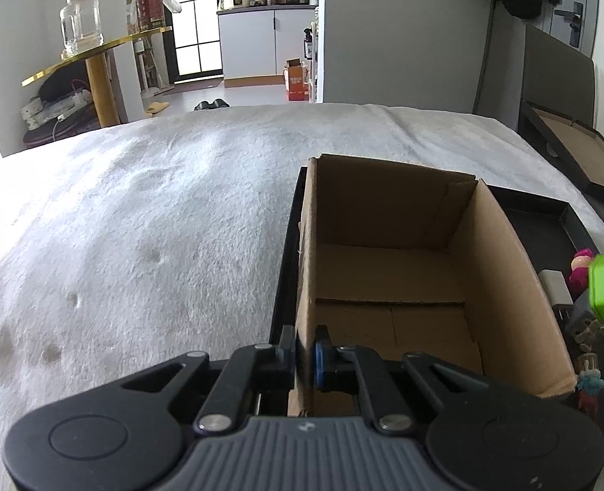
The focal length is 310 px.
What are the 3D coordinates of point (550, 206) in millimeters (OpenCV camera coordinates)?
(345, -58, 320)

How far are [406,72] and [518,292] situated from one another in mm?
1504

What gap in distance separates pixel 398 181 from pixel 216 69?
9.957 ft

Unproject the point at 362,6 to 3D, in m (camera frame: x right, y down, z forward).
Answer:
(0.273, -1.102, 1.079)

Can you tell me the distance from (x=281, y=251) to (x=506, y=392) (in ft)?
0.777

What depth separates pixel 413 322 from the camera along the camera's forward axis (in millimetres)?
214

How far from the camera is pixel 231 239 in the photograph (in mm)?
298

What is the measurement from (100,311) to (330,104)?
59.7 centimetres

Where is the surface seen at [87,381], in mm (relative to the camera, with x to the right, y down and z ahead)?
(-175, 108, 186)

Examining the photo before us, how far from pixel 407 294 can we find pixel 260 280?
0.401ft

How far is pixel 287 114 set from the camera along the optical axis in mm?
591

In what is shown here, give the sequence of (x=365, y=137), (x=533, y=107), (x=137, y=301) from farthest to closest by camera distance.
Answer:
(x=533, y=107), (x=365, y=137), (x=137, y=301)

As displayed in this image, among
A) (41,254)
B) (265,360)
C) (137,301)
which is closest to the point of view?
(265,360)

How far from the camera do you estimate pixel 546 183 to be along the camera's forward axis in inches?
16.29

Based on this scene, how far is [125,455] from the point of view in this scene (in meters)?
0.041

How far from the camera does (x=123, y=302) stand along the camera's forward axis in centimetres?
24.0

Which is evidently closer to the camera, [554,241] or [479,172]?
[554,241]

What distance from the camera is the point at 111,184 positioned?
1.338 ft

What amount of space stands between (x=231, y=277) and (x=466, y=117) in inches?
25.59

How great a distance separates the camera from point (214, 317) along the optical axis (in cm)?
23.0

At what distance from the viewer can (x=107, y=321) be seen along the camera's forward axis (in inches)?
8.90

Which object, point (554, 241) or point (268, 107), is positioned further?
point (268, 107)

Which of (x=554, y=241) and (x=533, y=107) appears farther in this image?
(x=533, y=107)
